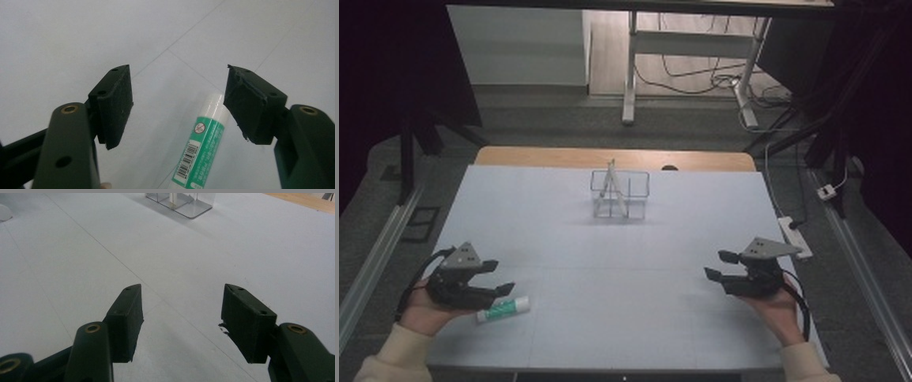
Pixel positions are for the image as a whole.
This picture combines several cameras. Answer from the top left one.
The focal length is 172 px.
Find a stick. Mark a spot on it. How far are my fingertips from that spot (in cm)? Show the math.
Where the fingertips would meet: at (175, 86), depth ≈ 10.8 cm
Stick: at (201, 143), depth ≈ 13.5 cm
Forward = object depth − fingertip depth = 13.5 − 10.8 = 2.7 cm
Right of the fingertips ≈ 2.2 cm
Down from the fingertips ≈ 4.3 cm
Total distance = √(forward² + right² + down²) = √(2.7² + 2.2² + 4.3²) = 5.5 cm
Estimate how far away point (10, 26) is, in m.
0.209
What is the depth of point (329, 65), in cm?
19.6
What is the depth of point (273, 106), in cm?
7.6
